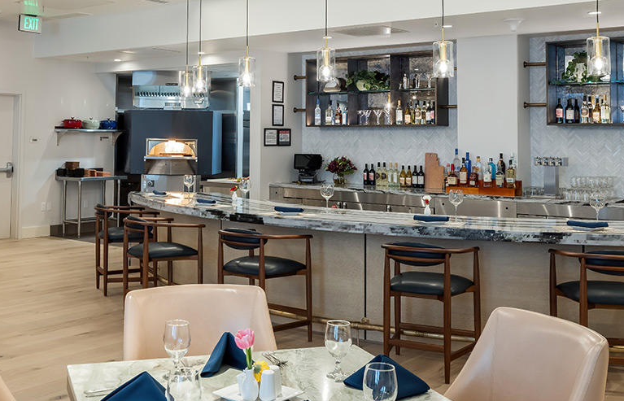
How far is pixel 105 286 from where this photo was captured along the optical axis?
6505mm

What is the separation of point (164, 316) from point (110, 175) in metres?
8.61

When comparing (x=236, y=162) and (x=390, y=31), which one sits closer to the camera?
(x=390, y=31)

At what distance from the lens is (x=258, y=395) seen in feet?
6.24

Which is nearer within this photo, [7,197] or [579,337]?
[579,337]

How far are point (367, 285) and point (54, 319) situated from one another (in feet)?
8.24

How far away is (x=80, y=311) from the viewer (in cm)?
586

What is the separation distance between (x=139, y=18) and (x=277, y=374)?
24.5ft

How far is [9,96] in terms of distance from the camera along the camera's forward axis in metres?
9.93

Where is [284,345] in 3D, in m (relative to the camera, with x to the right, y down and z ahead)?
(-0.20, 1.02, 5.04)

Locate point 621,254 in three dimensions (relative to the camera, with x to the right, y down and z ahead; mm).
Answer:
(1764, 319, 4363)

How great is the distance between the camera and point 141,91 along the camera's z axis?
10628 mm

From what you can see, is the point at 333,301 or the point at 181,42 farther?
the point at 181,42

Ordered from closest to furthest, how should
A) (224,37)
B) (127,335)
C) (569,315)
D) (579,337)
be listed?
1. (579,337)
2. (127,335)
3. (569,315)
4. (224,37)

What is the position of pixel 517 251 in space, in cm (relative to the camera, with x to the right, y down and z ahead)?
(133, 34, 490)

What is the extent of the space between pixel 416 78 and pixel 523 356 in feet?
22.2

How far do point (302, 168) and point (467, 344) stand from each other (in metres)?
4.65

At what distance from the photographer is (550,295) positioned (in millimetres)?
4609

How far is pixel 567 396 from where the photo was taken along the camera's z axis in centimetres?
211

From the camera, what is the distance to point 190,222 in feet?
20.9

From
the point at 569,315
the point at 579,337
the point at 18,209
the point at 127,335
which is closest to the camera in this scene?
the point at 579,337

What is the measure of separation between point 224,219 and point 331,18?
98.7 inches

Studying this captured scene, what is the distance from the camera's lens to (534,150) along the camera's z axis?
8.02m
